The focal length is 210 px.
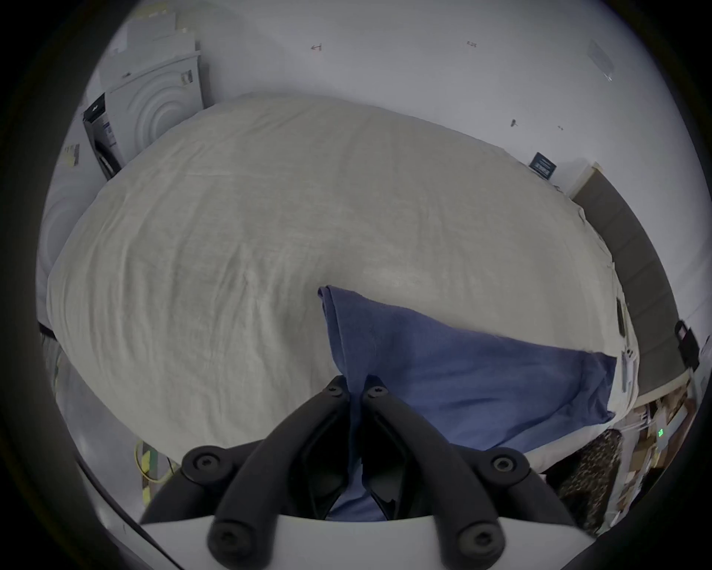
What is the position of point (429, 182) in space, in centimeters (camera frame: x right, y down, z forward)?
(14.9, -21.2, 38.1)

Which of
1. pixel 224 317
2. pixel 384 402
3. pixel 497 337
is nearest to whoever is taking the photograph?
pixel 384 402

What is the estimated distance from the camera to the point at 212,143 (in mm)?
365

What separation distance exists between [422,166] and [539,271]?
346mm

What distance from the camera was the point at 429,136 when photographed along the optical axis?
1.840 ft

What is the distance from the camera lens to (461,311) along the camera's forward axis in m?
0.253

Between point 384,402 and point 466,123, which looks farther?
point 466,123

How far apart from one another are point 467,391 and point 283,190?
1.248 ft

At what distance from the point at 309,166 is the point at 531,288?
47.3 cm

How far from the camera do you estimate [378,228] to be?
0.963ft

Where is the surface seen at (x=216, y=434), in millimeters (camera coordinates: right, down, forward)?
(-139, 148, 142)

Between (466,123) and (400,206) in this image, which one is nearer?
(400,206)

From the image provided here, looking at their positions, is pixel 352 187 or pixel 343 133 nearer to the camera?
pixel 352 187

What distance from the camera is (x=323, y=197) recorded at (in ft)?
1.004

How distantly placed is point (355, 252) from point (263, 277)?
4.69 inches

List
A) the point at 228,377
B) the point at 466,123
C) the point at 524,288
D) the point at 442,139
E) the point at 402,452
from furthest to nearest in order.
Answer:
the point at 466,123
the point at 442,139
the point at 524,288
the point at 228,377
the point at 402,452

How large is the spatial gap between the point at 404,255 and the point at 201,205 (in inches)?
12.99

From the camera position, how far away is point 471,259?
0.983 ft

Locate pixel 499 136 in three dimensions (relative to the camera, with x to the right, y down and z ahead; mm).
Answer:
(721, -753, 716)

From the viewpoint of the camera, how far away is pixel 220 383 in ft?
0.555

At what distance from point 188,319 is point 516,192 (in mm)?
817

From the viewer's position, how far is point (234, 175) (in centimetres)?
30.9

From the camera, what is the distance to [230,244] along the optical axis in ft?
0.798
